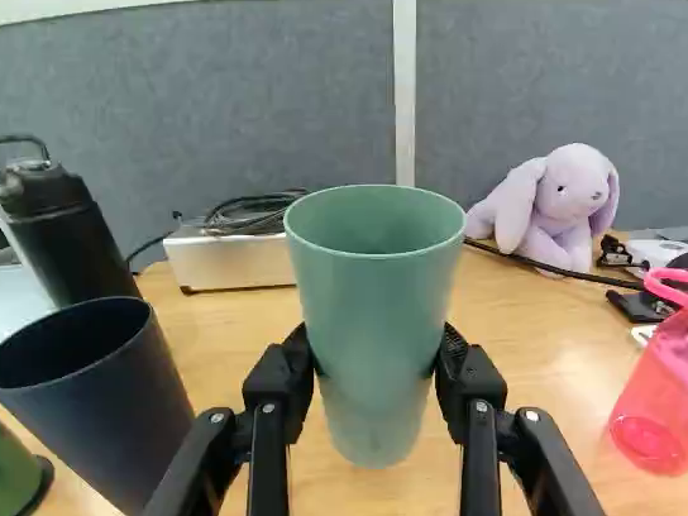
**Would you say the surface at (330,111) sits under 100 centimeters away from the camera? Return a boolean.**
True

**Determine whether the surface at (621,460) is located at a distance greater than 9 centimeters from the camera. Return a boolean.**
True

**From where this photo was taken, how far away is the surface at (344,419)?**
15.9 centimeters

